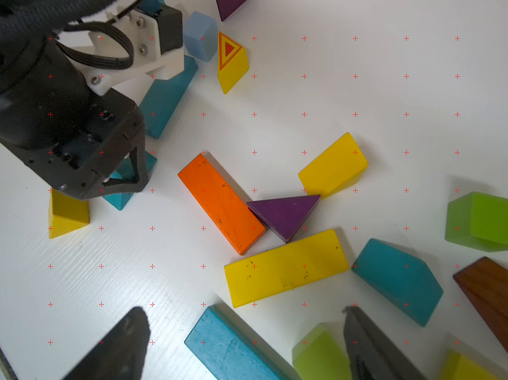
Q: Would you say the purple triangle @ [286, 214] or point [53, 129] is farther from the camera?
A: purple triangle @ [286, 214]
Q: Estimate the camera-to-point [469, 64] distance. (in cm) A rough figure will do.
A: 25
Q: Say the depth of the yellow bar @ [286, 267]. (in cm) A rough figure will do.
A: 20
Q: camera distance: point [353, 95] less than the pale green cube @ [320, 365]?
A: no
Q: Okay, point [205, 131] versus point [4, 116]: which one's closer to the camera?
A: point [4, 116]
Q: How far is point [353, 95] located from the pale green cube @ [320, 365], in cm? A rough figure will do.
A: 21
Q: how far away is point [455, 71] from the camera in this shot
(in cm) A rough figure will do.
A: 25
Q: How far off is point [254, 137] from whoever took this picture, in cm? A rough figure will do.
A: 25
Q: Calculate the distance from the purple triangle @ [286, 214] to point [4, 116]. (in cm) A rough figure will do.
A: 18
